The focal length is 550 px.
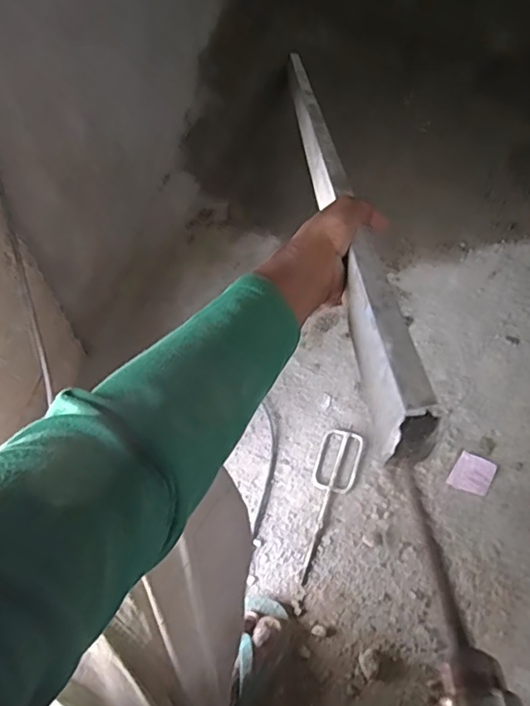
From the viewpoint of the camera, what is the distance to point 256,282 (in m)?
0.444

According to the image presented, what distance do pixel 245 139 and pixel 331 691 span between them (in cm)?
116.4

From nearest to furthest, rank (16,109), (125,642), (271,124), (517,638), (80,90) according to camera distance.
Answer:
(125,642), (517,638), (16,109), (80,90), (271,124)

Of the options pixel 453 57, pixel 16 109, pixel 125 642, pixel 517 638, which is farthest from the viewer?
pixel 453 57

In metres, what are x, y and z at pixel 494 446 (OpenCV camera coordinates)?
(0.355, 0.144, 0.854)

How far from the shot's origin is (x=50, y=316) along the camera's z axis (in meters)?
0.822

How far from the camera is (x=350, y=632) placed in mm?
715

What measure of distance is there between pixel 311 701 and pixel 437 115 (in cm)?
128.6

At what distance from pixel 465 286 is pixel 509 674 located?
0.644 metres

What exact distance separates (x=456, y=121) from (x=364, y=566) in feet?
3.579

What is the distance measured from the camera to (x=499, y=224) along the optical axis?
3.712 ft

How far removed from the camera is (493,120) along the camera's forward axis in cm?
133.5

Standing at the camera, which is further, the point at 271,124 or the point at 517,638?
the point at 271,124

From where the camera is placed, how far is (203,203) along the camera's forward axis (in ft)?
4.097

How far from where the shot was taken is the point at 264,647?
672mm

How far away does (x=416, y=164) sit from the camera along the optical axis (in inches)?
49.96

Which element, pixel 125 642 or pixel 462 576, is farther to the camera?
pixel 462 576

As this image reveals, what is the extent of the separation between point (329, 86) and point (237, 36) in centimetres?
43.5

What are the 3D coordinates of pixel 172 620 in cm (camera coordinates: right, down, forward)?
(-6.6, 19.0, 39.3)

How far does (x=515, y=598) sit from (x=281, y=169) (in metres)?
0.949

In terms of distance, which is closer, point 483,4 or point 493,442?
point 493,442

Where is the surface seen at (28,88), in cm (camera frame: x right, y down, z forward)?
(-34.4, -38.5, 80.6)

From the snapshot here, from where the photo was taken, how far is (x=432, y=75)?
1.480 m
